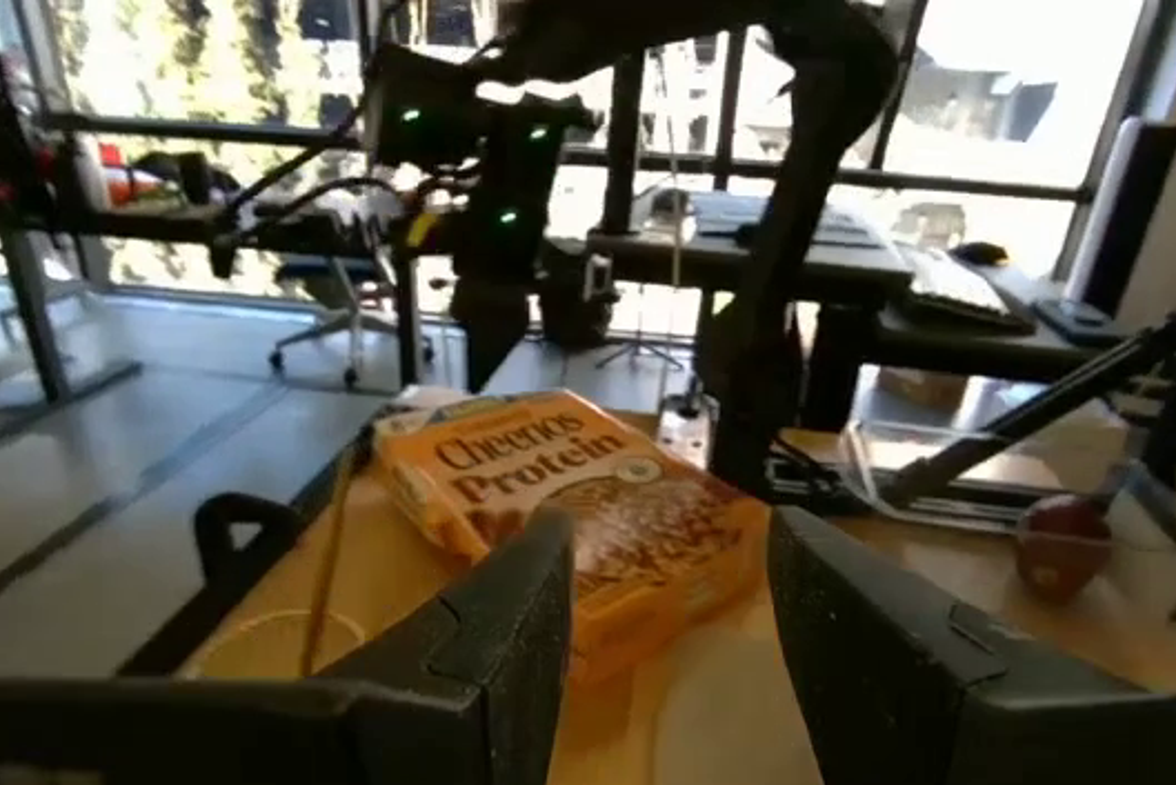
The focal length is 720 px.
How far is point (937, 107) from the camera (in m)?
3.133
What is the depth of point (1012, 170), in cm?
319.1
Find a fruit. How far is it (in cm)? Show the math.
Pixel: (1063, 537)
Edge pixels: (1063, 494), (1063, 601)
Size in pixels = 601 − 494 = 107 px
Actual size ≈ 8.8 cm
Depth = focal length × actual size / size in pixels = 720 × 8.8 / 107 = 59.2 cm
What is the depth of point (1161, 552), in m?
0.516
